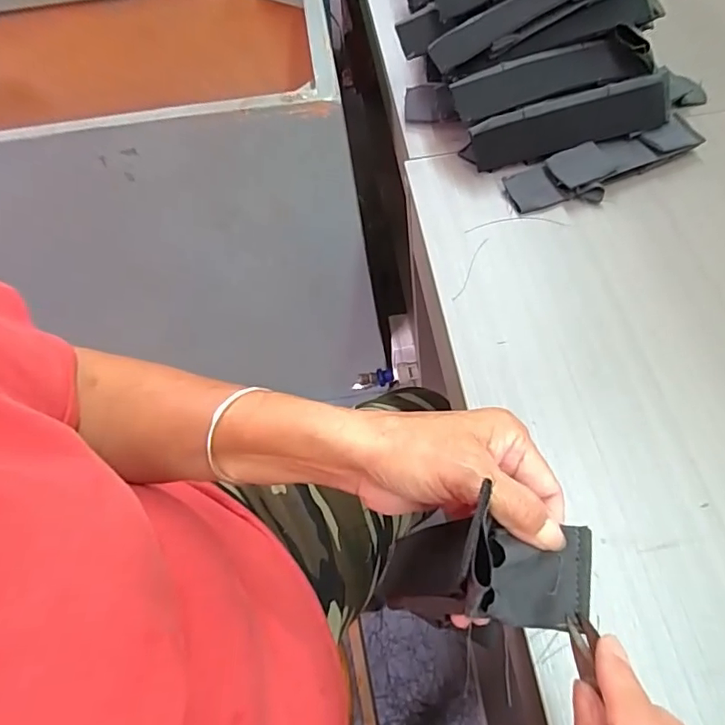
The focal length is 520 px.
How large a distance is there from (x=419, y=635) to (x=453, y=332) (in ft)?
2.476

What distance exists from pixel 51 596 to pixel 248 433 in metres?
0.115

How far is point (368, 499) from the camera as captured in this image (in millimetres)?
275

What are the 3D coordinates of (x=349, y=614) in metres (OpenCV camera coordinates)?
(-0.009, 0.212, 0.447)

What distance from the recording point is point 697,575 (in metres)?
0.305

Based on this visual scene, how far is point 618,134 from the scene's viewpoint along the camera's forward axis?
474 millimetres

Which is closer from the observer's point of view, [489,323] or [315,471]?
[315,471]

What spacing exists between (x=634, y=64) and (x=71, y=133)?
1.969 ft

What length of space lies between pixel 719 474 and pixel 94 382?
1.317 feet

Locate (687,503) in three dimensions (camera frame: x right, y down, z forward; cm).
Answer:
(21.6, 9.3, 32.8)

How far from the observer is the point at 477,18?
1.574ft

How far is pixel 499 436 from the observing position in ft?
0.827

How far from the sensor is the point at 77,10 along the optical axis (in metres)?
0.869

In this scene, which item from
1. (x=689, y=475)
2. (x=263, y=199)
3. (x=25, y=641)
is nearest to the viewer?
(x=25, y=641)

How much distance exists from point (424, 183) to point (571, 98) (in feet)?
0.510

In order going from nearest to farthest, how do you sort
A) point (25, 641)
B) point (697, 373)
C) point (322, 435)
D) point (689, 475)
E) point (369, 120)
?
point (25, 641) → point (322, 435) → point (689, 475) → point (697, 373) → point (369, 120)

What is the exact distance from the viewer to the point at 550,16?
0.457 metres

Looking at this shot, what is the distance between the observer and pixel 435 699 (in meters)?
0.913

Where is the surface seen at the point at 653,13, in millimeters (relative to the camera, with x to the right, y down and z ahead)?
(272, -326, 453)

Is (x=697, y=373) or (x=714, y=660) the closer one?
(x=714, y=660)

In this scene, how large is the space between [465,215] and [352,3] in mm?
1091

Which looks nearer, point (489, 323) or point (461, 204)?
point (489, 323)

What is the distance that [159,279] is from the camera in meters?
0.771
